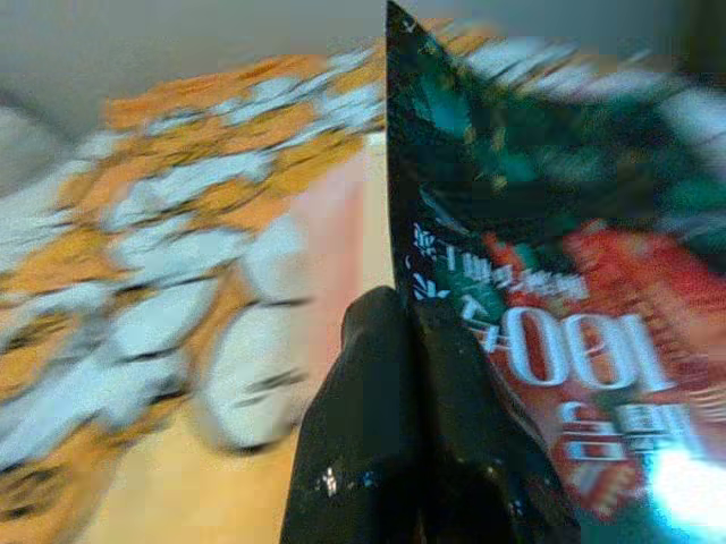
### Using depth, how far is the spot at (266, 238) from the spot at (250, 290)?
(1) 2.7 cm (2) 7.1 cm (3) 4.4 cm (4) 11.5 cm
2

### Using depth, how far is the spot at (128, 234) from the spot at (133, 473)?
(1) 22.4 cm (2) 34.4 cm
2

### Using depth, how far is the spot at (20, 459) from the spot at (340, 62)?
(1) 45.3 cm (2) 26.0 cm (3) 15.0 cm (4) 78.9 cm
4

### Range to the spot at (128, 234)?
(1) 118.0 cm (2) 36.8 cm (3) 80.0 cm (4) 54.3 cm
4

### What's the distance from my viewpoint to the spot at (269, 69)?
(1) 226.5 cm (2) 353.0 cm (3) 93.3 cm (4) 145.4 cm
3

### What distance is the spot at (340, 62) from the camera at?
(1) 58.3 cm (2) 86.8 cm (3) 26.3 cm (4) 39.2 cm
2

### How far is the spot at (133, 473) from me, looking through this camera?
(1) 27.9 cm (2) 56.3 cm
1

